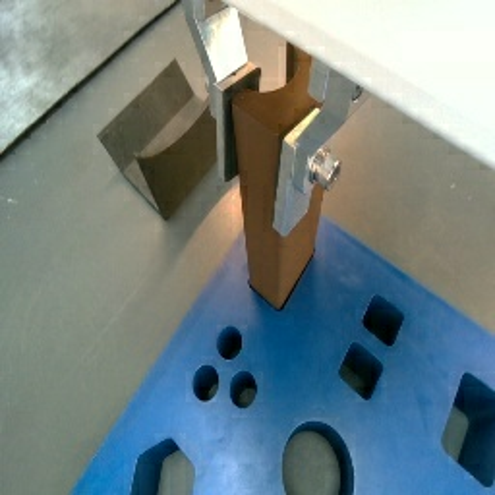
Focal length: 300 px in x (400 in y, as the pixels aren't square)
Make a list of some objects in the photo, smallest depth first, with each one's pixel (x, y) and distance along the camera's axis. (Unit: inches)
- brown arch block: [262, 120], 5.0 in
- blue board with holes: [401, 383], 7.7 in

